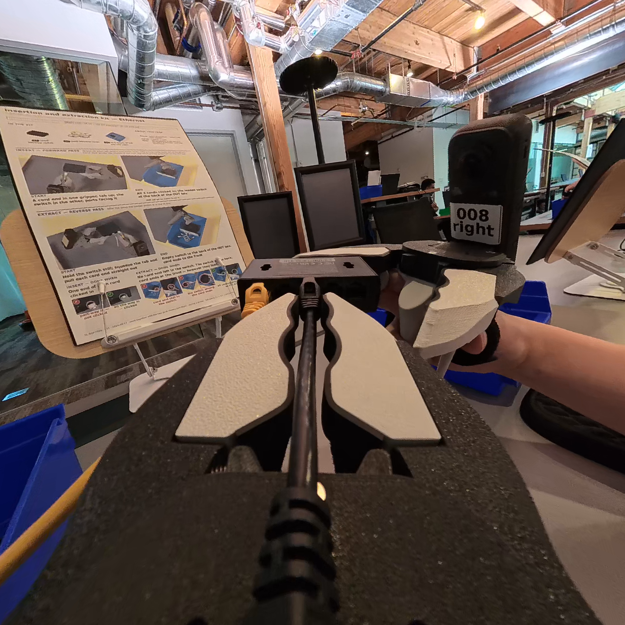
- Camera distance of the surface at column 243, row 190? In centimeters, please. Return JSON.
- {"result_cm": 412.9}
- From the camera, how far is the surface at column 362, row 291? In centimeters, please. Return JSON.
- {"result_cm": 15.7}
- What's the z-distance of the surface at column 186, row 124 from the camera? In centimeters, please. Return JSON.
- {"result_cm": 350.8}
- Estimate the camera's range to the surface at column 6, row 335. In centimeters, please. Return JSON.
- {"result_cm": 484.2}
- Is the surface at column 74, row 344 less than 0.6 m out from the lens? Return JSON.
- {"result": true}
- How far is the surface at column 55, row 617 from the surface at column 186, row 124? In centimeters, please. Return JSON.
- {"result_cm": 461.8}
